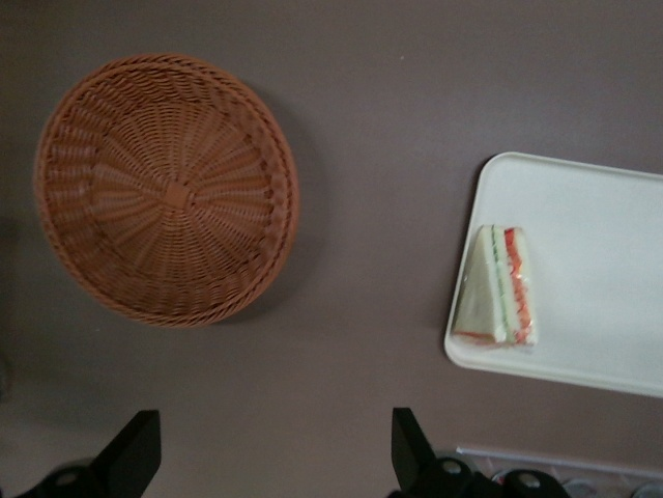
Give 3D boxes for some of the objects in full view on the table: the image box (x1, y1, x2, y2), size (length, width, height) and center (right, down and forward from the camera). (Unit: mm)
brown wicker basket: [34, 54, 298, 327], [281, 280, 58], [-178, -58, 462] mm

